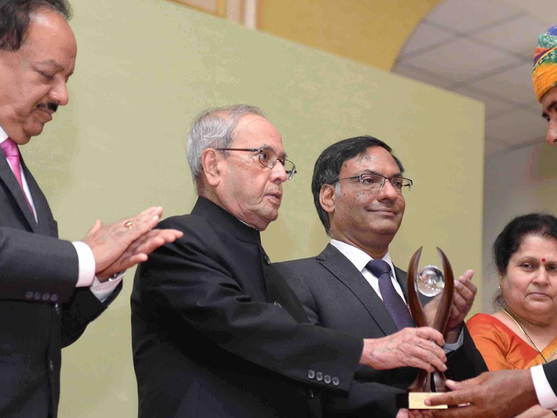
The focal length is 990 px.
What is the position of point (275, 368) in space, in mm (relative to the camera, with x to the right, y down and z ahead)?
(-7, 409, 2526)

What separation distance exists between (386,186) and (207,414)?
4.60 feet

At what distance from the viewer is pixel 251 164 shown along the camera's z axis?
3.00 meters

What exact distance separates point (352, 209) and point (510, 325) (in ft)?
2.57

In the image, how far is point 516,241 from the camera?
13.0 feet

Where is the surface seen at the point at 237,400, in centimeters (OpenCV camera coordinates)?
(-11, 49, 255)

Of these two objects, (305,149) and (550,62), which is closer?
(550,62)

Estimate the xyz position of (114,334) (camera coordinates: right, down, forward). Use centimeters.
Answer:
(-69, 53, 421)

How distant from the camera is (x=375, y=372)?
3091mm

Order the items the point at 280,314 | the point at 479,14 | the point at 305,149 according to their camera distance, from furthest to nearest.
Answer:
the point at 479,14
the point at 305,149
the point at 280,314

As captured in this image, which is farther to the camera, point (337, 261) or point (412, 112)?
point (412, 112)

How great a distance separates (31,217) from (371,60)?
4.11 metres

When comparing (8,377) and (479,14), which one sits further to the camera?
(479,14)

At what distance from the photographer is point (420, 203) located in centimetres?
545

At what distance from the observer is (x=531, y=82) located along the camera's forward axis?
29.2ft

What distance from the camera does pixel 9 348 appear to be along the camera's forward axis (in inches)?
85.9

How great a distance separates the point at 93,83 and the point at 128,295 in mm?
918

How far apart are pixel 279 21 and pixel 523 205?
18.9ft

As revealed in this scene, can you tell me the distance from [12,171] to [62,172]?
183 cm

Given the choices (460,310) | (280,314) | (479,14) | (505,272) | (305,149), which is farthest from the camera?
(479,14)

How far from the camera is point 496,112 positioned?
9.64m

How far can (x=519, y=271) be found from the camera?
387cm

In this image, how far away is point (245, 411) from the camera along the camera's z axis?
100 inches
